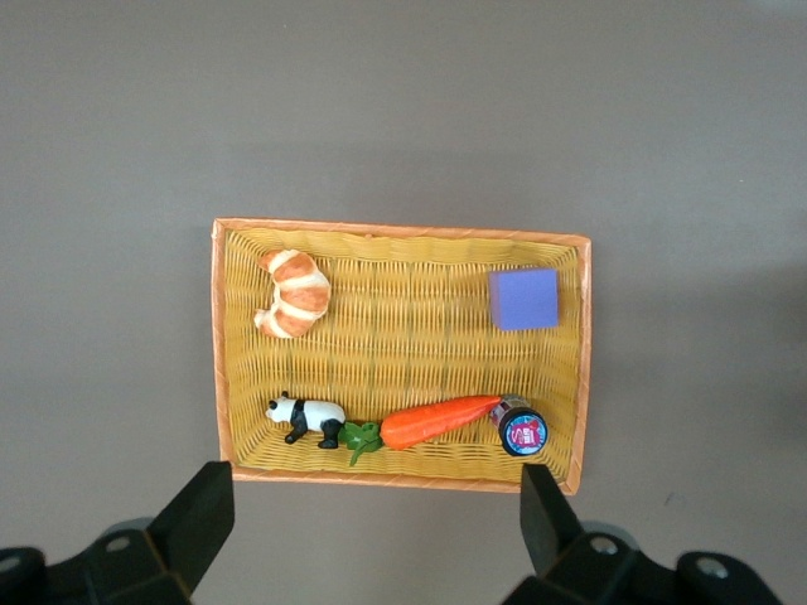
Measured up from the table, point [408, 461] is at 3.8 centimeters.
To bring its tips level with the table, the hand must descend 41.5 centimeters.
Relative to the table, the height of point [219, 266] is 5.9 centimeters.
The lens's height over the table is 57.2 centimeters.
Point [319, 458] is 3.9 centimeters above the table.
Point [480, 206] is 0.0 centimeters above the table.
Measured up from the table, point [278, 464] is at 4.9 centimeters.
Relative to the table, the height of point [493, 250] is 3.8 centimeters.
